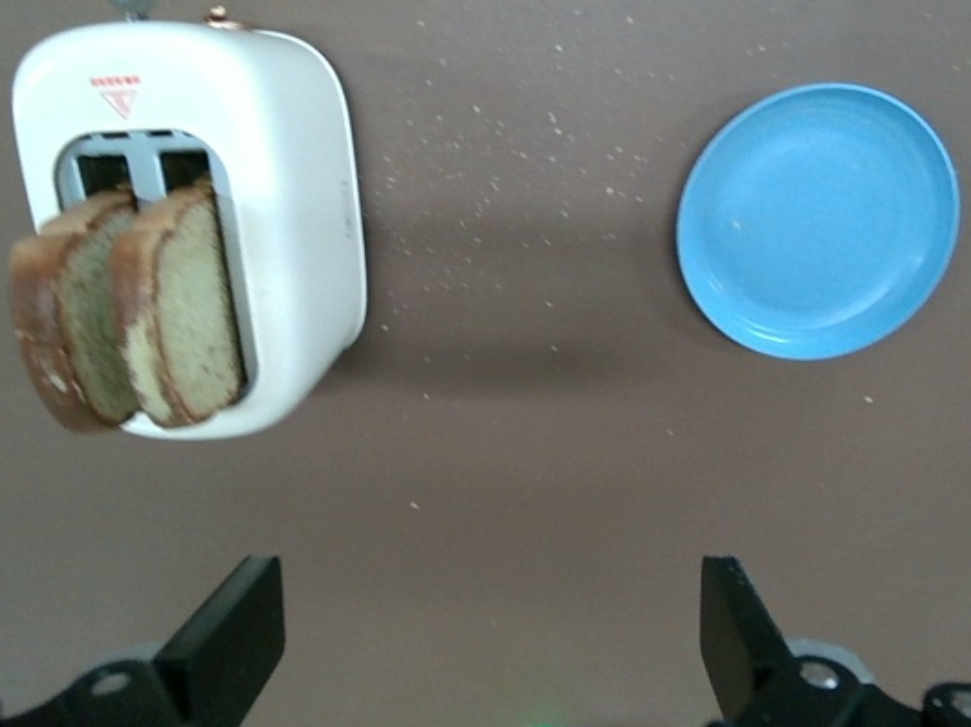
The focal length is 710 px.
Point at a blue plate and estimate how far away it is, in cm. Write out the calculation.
Pixel: (819, 204)
Edge pixels: (678, 221), (957, 221)
Span in the image = 957 − 678 = 279 px
Actual span ≈ 19.7 cm
Distance = focal length × actual span ÷ span in the image = 710 × 19.7 ÷ 279 = 50.1 cm
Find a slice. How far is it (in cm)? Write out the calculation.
Pixel: (59, 295)
Edge pixels: (71, 208), (74, 429)
Span in the image = √((74 − 71)² + (429 − 208)²) = 221 px
Actual span ≈ 10.2 cm
Distance = focal length × actual span ÷ span in the image = 710 × 10.2 ÷ 221 = 32.8 cm
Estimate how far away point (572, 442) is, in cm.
57.7
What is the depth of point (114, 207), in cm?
34.4
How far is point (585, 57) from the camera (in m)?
0.489
